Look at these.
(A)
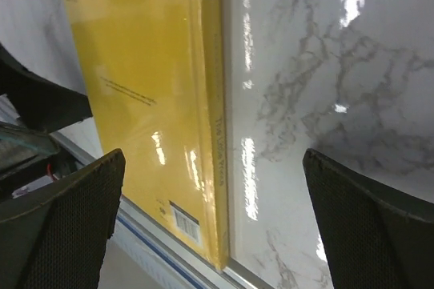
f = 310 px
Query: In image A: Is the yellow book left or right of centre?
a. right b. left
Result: b
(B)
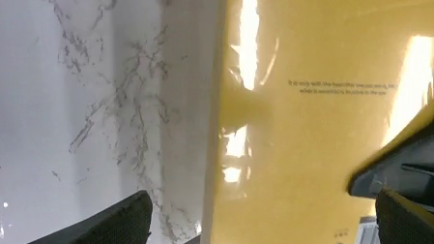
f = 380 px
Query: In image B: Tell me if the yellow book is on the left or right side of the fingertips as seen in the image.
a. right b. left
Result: a
